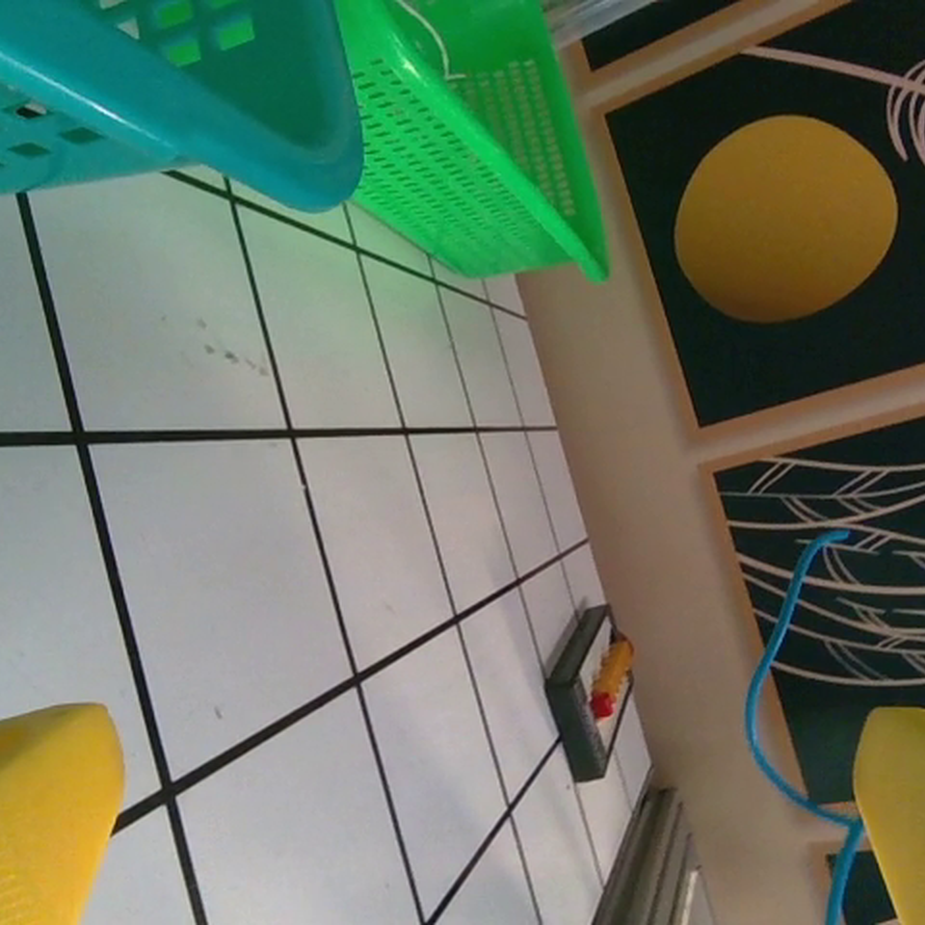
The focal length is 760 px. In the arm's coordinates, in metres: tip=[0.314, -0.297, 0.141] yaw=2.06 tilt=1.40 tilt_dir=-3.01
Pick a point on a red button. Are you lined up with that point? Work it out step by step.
Red button: at (600, 702)
Where the gripper would land if lowered straight down: left of the picture
Gap right in the picture ≈ 0.374 m
Gap up in the picture ≈ 0.173 m
Picture right, in the arm's axes = (cos(yaw), sin(yaw)) = (cos(2.06), sin(2.06)) = (-0.470, 0.883)
Picture up, in the arm's axes = (-sin(yaw), cos(yaw)) = (-0.883, -0.470)
Move = gap right · picture right + gap up · picture up = 0.374 · (-0.470, 0.883) + 0.173 · (-0.883, -0.470) = (-0.329, 0.249) m
New position = tip + move = (0.314, -0.297) + (-0.329, 0.249) = (-0.015, -0.048) m
Length of the move = √((-0.329)² + 0.249²) = 0.413 m
Lined up (within 0.02 m)? 0.413 ≥ 0.02, so no
